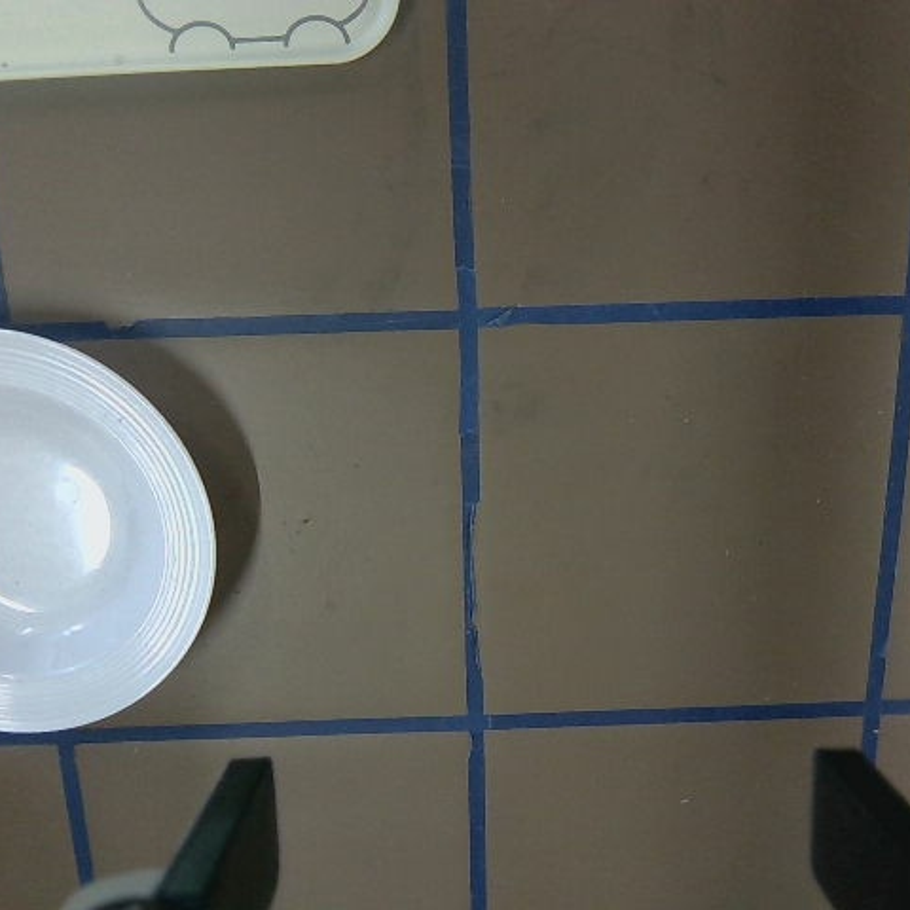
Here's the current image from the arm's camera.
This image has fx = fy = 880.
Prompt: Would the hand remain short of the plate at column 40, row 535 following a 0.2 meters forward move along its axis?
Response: yes

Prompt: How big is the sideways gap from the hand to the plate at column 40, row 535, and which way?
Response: 0.250 meters left

